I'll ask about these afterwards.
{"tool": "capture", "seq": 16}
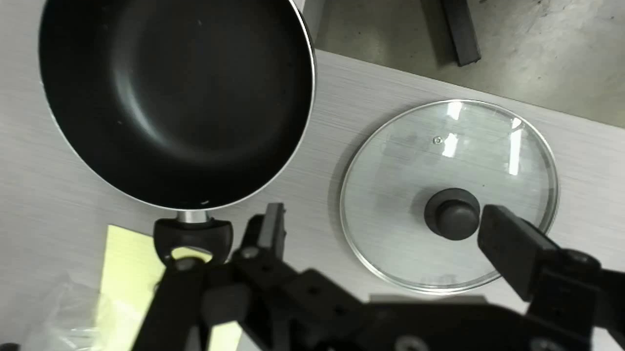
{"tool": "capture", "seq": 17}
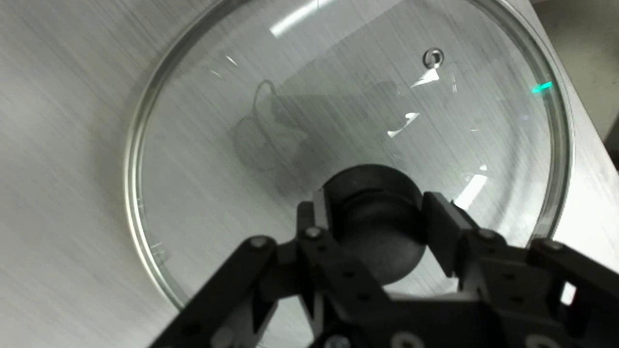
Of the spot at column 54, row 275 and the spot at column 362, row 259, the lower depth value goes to the spot at column 362, row 259.
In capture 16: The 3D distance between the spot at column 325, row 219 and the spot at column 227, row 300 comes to 35.2 cm.
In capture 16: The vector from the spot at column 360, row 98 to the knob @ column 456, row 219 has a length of 17.1 cm.
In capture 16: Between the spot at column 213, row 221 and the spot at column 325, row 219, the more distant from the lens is the spot at column 325, row 219.
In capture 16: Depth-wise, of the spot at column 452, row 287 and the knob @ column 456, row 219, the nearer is the knob @ column 456, row 219.
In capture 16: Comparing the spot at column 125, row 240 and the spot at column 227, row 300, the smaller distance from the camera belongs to the spot at column 227, row 300.
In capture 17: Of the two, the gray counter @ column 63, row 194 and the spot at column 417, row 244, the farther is the gray counter @ column 63, row 194.
